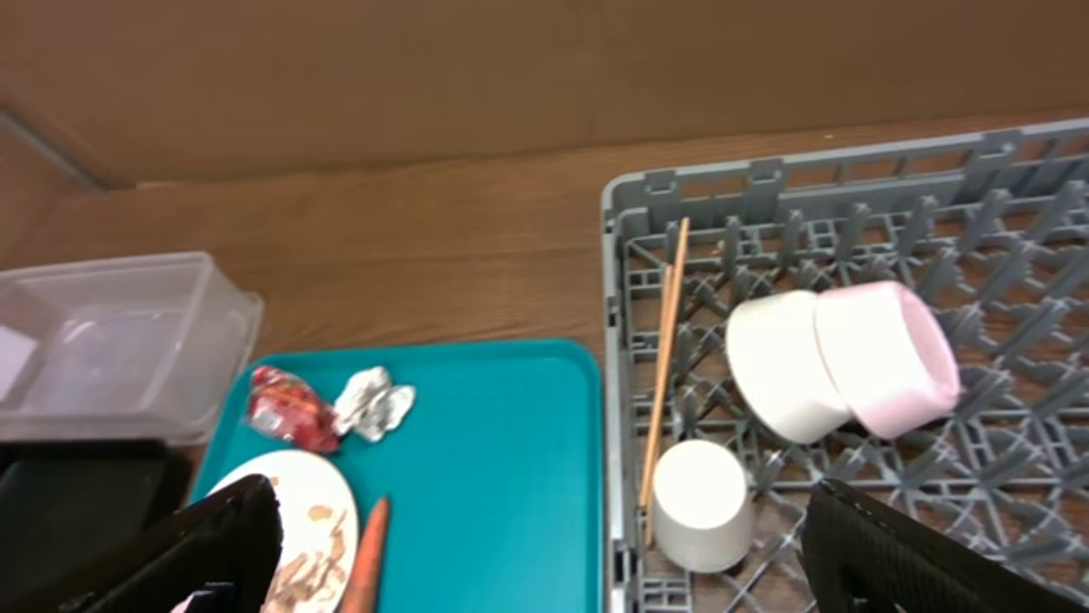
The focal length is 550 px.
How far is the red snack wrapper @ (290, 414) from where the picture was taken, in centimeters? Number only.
56.8

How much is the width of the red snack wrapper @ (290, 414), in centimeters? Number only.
5.8

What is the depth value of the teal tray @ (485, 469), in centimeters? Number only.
51.0

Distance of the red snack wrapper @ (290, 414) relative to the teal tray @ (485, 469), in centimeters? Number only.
21.9

